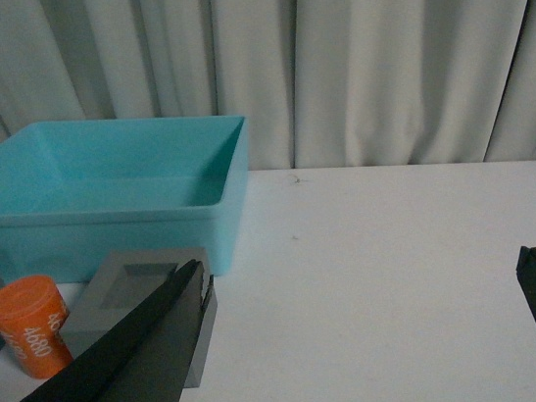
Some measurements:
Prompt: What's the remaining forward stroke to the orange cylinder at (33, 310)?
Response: 137 mm

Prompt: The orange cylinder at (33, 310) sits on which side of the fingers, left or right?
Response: left

